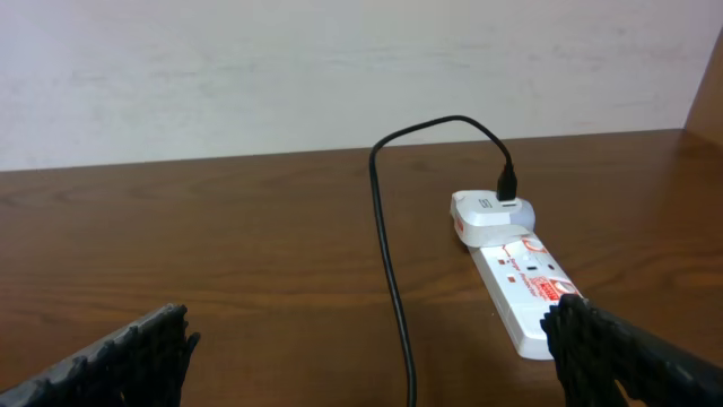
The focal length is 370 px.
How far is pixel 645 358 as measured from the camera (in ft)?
0.214

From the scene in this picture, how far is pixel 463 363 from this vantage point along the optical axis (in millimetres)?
271

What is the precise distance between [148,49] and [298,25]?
22.4 cm

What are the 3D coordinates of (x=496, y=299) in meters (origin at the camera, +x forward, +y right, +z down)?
(0.312, 0.118, 0.083)

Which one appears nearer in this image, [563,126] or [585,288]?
[585,288]

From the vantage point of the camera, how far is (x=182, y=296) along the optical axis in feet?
1.135

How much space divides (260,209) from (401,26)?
33.3 cm

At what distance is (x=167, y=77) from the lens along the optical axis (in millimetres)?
554

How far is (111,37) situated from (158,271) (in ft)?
1.222

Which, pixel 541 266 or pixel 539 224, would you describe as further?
pixel 539 224

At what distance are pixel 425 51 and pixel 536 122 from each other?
230 mm

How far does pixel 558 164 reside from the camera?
536 millimetres

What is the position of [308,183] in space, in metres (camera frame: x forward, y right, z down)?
(0.526, -0.070, -0.026)

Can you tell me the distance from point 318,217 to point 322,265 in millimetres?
89

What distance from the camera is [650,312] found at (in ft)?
0.985

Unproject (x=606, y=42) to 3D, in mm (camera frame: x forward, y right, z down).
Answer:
(559, 382, -246)

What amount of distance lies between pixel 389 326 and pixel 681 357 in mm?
254

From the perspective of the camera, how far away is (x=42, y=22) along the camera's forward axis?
510 millimetres

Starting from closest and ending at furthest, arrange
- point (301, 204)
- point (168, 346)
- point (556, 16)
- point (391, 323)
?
1. point (168, 346)
2. point (391, 323)
3. point (301, 204)
4. point (556, 16)

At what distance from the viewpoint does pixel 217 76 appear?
21.89 inches

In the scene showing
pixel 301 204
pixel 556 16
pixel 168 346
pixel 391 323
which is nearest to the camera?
pixel 168 346

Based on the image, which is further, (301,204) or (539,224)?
(301,204)

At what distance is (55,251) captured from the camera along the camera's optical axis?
1.374ft
